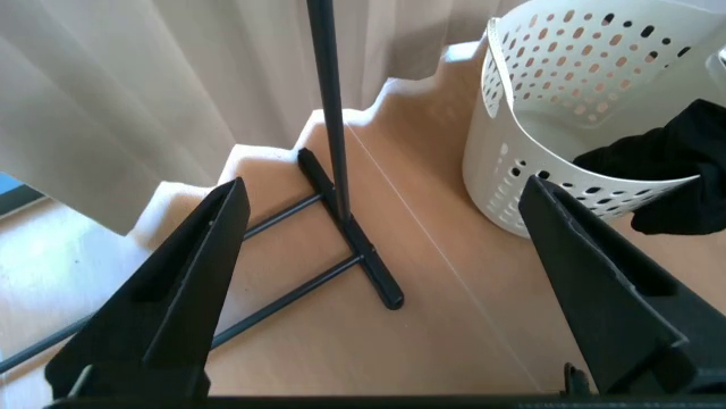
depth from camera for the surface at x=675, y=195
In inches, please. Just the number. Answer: 20.4
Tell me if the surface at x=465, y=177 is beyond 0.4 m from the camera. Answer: Yes.
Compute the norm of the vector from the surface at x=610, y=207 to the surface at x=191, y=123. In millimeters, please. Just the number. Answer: 719
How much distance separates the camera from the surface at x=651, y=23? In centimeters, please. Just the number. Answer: 63.7
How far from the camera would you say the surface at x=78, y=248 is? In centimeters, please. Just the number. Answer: 77.9
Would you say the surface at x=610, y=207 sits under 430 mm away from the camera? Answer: No.
